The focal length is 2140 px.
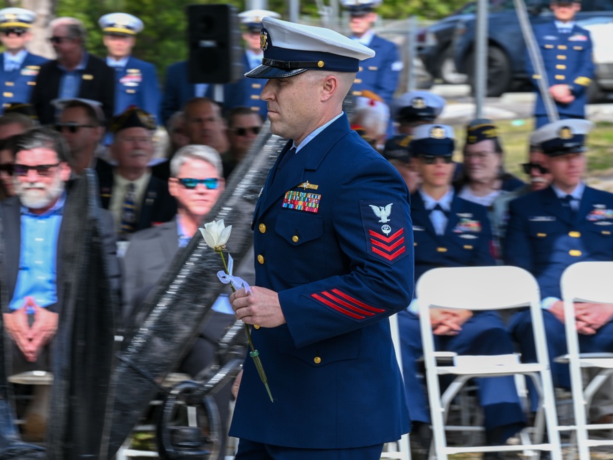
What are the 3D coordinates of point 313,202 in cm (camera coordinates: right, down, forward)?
(2, -7, 516)

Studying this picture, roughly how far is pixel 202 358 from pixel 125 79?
24.5 feet

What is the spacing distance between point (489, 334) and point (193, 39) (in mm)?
4195

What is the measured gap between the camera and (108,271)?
17.5ft

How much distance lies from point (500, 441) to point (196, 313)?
97.9 inches

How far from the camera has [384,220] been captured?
4.93m

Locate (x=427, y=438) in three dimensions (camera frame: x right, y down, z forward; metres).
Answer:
(0.56, 0.97, 10.01)

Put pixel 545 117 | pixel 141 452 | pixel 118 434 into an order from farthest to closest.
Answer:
pixel 545 117 → pixel 141 452 → pixel 118 434

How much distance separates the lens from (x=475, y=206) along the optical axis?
36.6ft

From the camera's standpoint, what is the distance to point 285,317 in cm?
503

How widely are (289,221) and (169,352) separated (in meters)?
2.59

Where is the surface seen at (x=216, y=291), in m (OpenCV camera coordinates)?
(-0.33, 0.22, 7.72)

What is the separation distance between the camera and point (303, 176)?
5.28m

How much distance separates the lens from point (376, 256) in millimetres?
4896

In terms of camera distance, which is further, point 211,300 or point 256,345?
point 211,300

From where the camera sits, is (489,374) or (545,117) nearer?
(489,374)

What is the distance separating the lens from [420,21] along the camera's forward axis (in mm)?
32387

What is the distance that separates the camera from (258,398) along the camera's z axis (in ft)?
17.9

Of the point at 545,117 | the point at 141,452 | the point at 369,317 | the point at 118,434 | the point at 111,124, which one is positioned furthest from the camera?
the point at 545,117

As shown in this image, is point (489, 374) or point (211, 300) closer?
point (211, 300)

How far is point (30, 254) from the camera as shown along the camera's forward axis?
9555 mm

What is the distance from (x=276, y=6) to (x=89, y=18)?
616cm

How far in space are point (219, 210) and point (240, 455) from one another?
2.32 metres
